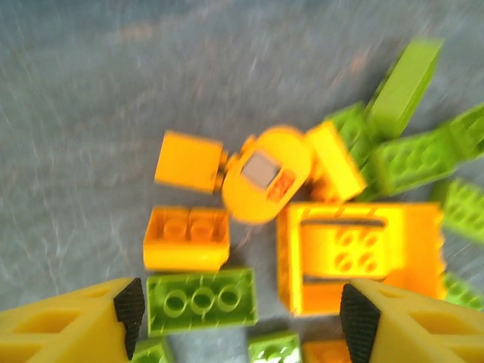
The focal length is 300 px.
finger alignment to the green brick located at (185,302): 33 mm to the left, 67 mm down.
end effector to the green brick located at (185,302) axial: 56 mm.
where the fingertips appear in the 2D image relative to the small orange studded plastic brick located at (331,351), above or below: Above.
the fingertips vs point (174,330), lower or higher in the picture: Higher.
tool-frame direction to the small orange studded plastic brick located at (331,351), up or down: Down.
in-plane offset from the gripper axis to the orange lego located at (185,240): 33 mm to the left, 34 mm down.
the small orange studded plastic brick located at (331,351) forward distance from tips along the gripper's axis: 55 mm.
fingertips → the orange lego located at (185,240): 86 mm.
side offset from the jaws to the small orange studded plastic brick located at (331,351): 58 mm to the right.
